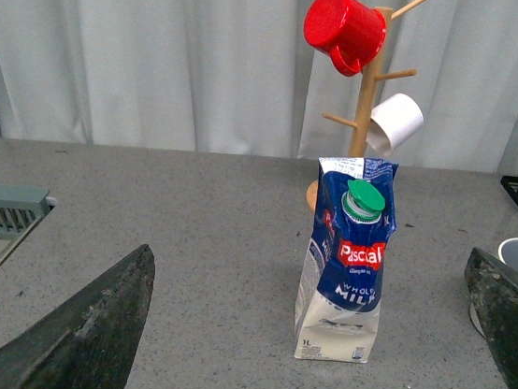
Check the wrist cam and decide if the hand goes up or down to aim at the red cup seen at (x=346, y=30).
The gripper should go up.
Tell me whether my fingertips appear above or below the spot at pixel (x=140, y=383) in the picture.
In the picture, the fingertips are above the spot at pixel (x=140, y=383).
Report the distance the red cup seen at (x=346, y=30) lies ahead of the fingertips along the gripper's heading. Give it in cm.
That'd be 34.9 cm.
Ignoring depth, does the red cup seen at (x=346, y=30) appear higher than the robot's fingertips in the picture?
Yes.
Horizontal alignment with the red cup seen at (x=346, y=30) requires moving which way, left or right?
Right, judging by the image.
